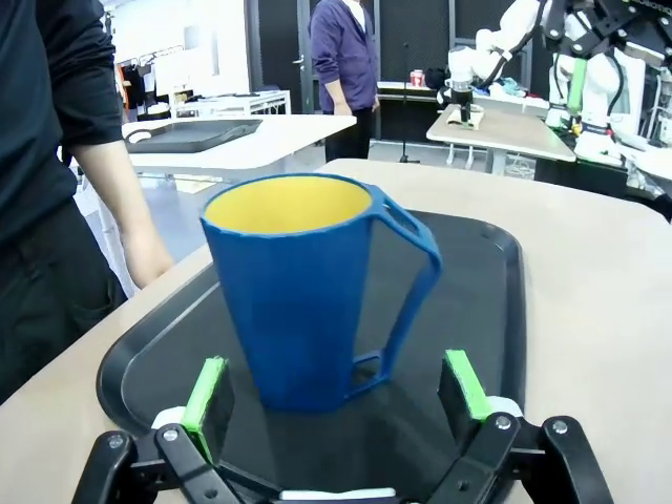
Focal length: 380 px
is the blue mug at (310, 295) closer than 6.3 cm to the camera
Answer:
Nope.
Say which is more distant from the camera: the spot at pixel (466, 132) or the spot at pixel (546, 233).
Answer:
I think the spot at pixel (466, 132).
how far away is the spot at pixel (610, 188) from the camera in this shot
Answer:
About 128.7 cm.
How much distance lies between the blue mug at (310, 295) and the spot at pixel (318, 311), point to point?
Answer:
I get 1.0 cm.
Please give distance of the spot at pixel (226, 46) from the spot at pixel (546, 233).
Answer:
Roughly 540.5 cm.
